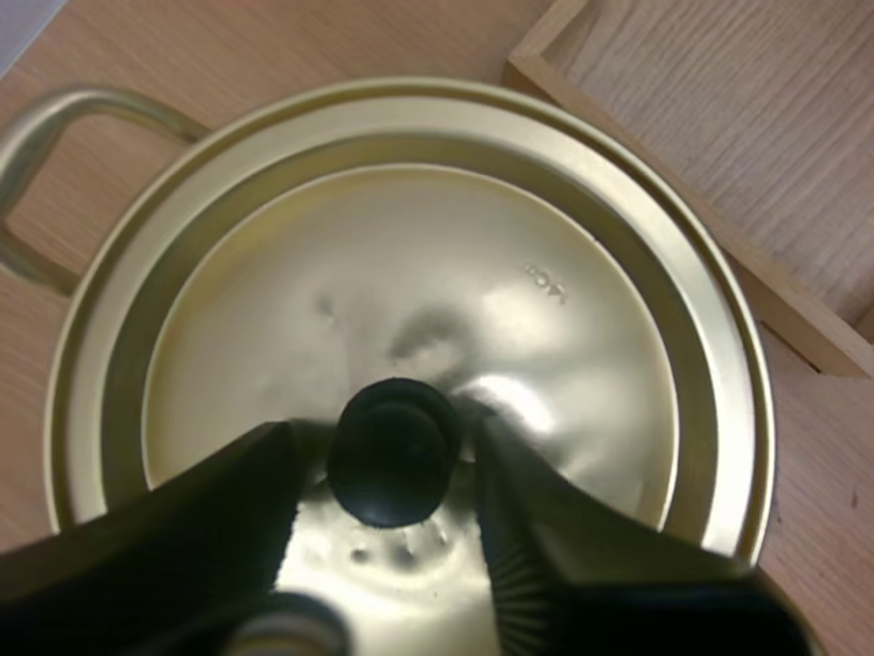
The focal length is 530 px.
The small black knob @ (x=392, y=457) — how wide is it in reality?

1.0 in

